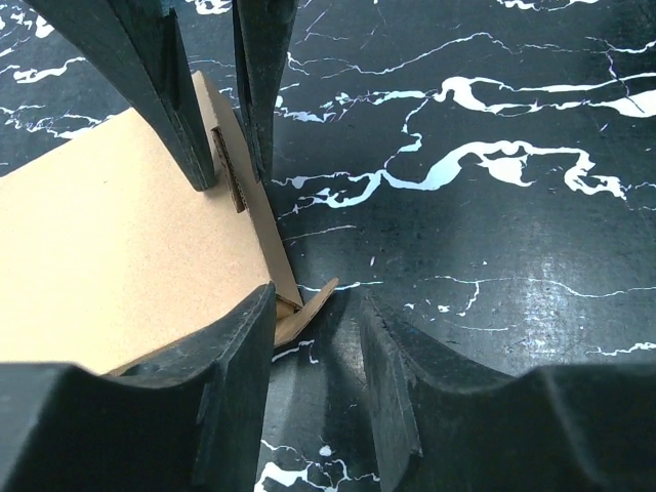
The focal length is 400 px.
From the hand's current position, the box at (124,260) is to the left.
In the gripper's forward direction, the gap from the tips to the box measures 1.0 inches.
